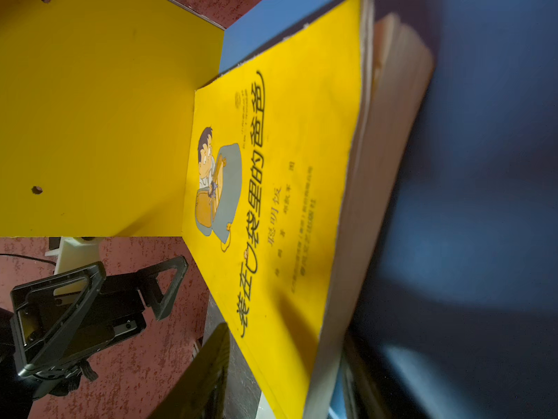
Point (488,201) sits six centimetres from the camera.
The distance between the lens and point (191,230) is twenty-three centimetres.
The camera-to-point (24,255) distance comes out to forty-three centimetres.
